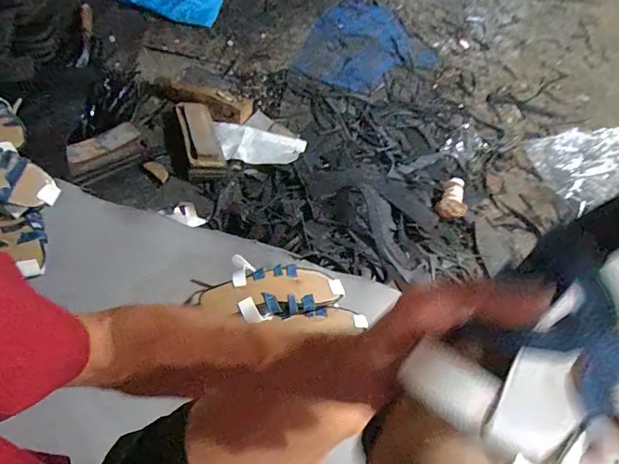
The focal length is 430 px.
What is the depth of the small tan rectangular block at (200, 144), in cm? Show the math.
Edge pixels: (193, 102), (209, 177)
Actual size ≈ 19.0 cm
Apparent size = √((209 - 193)² + (177 - 102)²) = 77 px
Distance from the camera = focal length · actual size / apparent size = 430 · 19.0 / 77 = 106.1 cm
